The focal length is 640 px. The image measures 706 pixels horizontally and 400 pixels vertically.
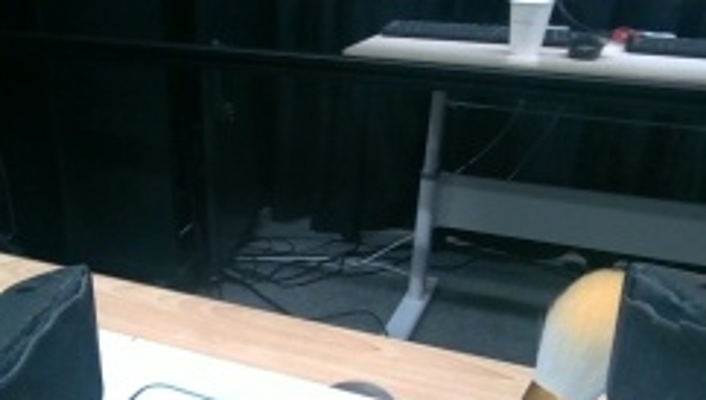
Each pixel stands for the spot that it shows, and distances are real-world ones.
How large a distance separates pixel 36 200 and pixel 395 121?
3.665ft

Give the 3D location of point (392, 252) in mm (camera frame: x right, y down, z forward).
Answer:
(128, 181, 2159)

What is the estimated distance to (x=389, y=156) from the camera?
2.131 m

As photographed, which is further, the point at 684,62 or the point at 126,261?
the point at 126,261

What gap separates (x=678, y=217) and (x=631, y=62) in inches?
23.50

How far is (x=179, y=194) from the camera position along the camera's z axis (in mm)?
1630

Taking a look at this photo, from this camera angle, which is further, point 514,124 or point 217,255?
point 514,124

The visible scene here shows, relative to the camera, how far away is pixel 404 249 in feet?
7.201

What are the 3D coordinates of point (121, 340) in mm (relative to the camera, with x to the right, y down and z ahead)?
(-158, 95, 414)

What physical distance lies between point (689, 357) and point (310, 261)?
78.13 inches

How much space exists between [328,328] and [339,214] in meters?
1.705

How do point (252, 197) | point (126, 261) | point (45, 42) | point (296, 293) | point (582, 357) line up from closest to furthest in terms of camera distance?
point (582, 357) < point (45, 42) < point (126, 261) < point (296, 293) < point (252, 197)

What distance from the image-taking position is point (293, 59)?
1103mm

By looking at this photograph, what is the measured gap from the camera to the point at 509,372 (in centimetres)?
44.4

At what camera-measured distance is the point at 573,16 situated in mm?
1567

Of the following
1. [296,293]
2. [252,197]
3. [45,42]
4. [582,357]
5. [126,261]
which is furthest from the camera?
[252,197]

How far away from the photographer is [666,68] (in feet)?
3.924

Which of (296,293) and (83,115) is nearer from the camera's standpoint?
(83,115)

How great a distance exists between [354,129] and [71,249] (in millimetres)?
950

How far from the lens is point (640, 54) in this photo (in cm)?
136.6

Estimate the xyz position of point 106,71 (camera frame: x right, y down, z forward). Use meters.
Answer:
(-0.580, -0.301, 1.472)

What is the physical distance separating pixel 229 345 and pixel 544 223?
1428mm

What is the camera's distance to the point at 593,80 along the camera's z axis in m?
1.035
